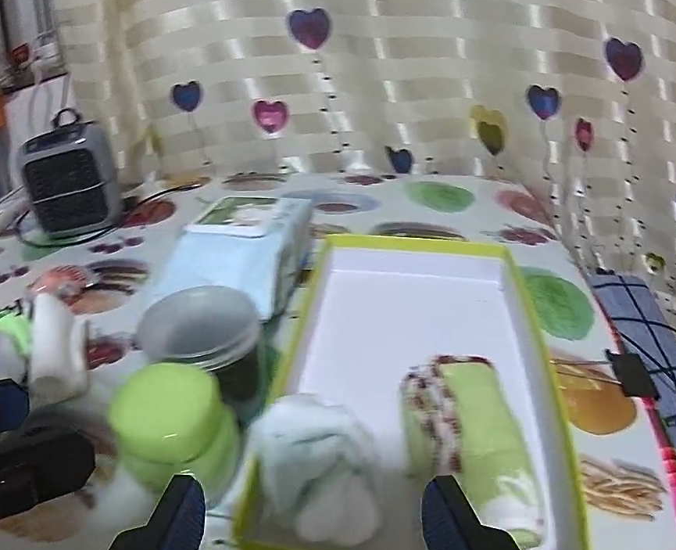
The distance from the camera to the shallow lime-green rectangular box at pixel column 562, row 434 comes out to 8.5 inches.
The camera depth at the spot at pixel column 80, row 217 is 20.3 inches.
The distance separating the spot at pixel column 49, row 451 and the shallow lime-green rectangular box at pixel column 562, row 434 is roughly 8.9 inches.
